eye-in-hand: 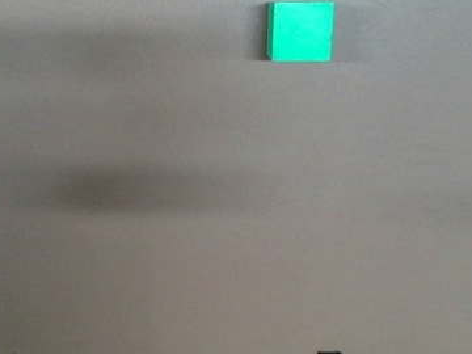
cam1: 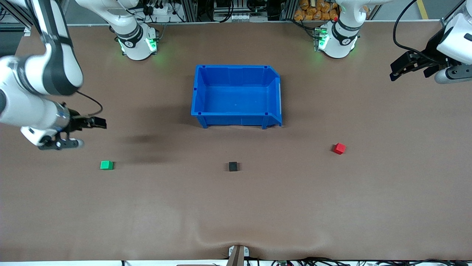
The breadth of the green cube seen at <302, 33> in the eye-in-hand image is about 4.0 cm.
